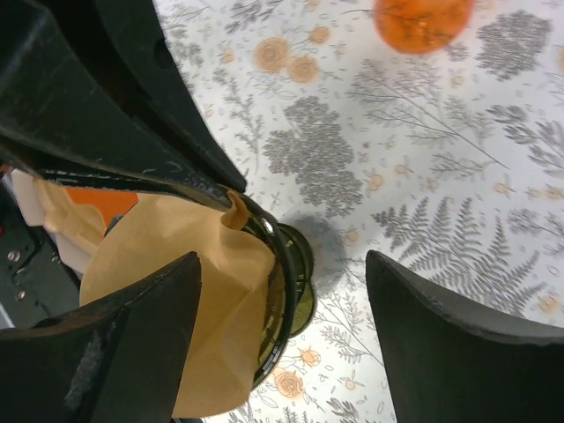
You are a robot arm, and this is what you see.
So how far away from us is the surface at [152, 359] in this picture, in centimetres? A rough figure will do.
Roughly 9 cm.

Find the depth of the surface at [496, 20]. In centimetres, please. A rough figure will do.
Maybe 31 cm.

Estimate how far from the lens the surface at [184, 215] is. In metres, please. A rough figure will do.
Roughly 0.17 m from the viewpoint.

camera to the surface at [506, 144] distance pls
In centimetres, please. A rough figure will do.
The surface at [506, 144] sits about 31 cm away.

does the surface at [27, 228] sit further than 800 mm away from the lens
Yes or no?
No

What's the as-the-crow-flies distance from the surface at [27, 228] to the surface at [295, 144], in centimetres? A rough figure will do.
Around 39 cm, point to point.

